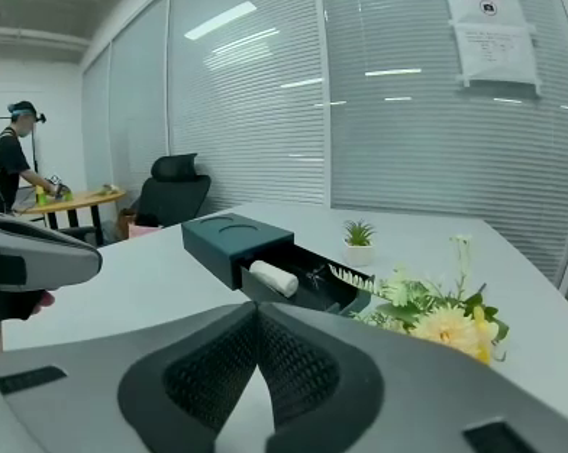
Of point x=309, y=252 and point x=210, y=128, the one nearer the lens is point x=309, y=252.
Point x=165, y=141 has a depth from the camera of 1344 mm.
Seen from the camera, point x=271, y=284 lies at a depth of 348 mm.
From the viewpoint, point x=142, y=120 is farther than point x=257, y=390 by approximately 1225 mm.
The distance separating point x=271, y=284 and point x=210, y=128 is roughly 1112 mm.
